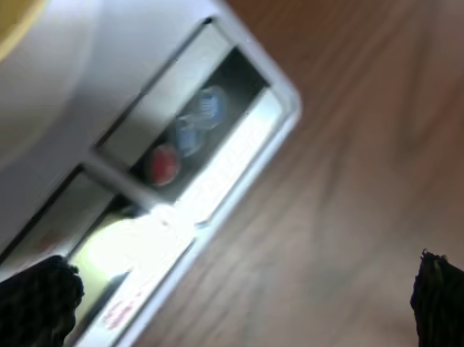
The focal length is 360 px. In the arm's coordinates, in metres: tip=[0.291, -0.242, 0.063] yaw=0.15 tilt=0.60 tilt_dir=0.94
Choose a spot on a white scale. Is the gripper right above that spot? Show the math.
White scale: at (27, 185)
Going straight down, the gripper lands at: (186, 229)
Error right in the image ≈ -0.055 m
Error up in the image ≈ 0.023 m
Image right, in the arm's axes = (cos(yaw), sin(yaw)) = (cos(0.15), sin(0.15)) = (0.989, 0.149)
Image up, in the arm's axes = (-sin(yaw), cos(yaw)) = (-0.149, 0.989)
Move = error right · image right + error up · image up = -0.055 · (0.989, 0.149) + 0.023 · (-0.149, 0.989) = (-0.058, 0.015) m
New position = tip + move = (0.291, -0.242) + (-0.058, 0.015) = (0.233, -0.227) m
Distance to move = √((-0.058)² + 0.015²) = 0.060 m
Lined up (within 0.02 m)? 0.060 ≥ 0.02, so no
